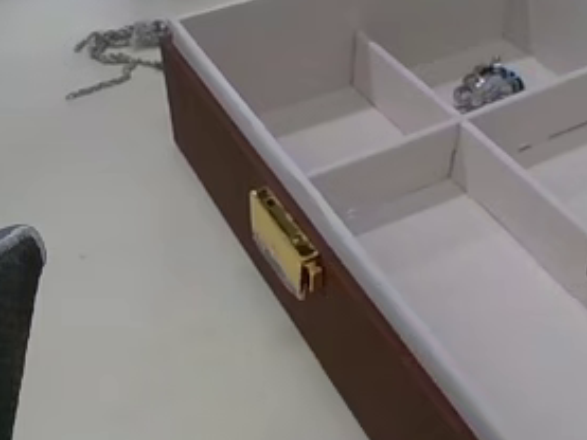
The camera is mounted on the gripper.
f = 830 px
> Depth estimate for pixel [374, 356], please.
21.6 cm
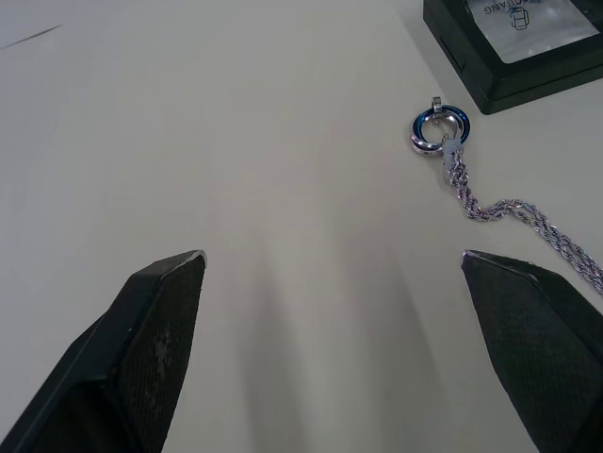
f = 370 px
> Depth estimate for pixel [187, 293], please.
8.6 cm
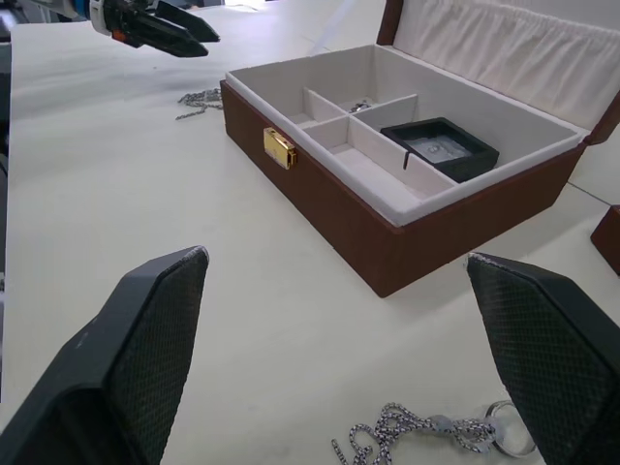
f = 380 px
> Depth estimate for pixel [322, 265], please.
23.4 cm
